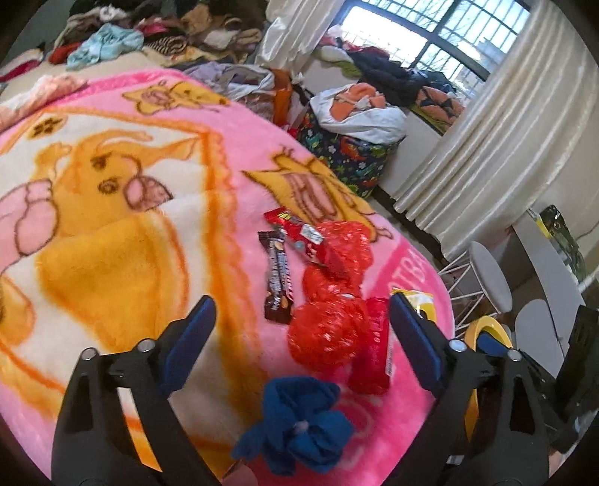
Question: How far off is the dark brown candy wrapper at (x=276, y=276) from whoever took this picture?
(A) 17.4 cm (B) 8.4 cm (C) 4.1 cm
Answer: A

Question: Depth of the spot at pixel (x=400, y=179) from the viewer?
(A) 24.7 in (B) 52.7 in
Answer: B

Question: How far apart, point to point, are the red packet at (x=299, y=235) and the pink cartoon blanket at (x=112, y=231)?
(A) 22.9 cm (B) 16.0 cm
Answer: B

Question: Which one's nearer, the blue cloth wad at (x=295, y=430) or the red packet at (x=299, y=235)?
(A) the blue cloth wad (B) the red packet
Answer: A

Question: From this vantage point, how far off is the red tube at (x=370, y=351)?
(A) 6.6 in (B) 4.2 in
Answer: A

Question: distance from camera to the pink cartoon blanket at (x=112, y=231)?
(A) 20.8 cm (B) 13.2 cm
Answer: B

